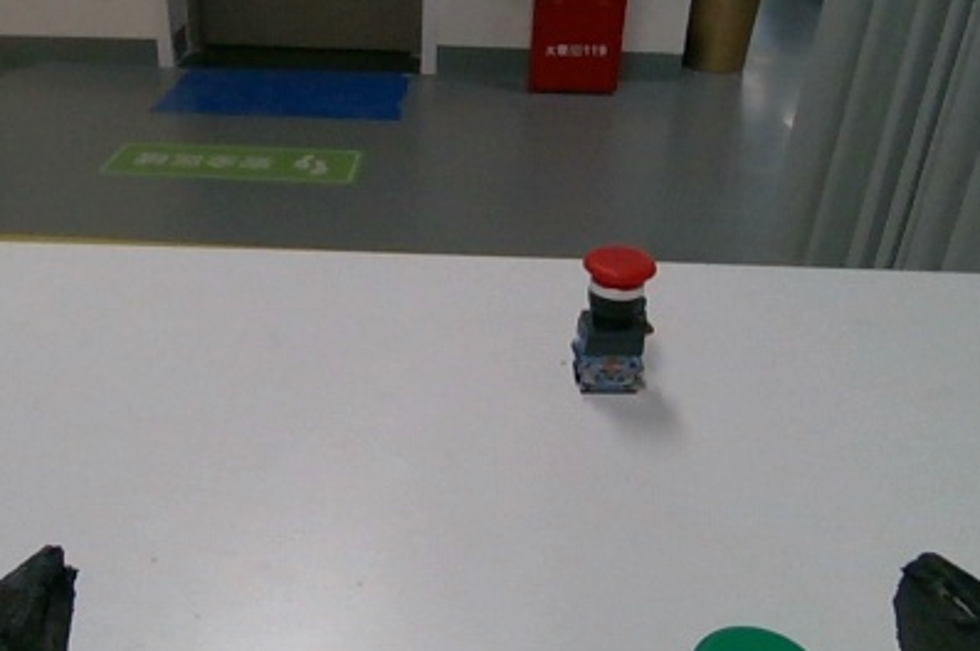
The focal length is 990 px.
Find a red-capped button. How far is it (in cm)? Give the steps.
Position in the image: (618, 267)
Edge pixels: (586, 267), (655, 267)
Apparent size = 655 - 586 = 69 px
Physical size: about 3.5 cm
Depth = focal length * physical size / apparent size = 990 * 3.5 / 69 = 50.2 cm
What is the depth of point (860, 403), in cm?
53.2
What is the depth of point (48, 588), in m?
0.093
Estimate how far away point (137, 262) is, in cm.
67.8
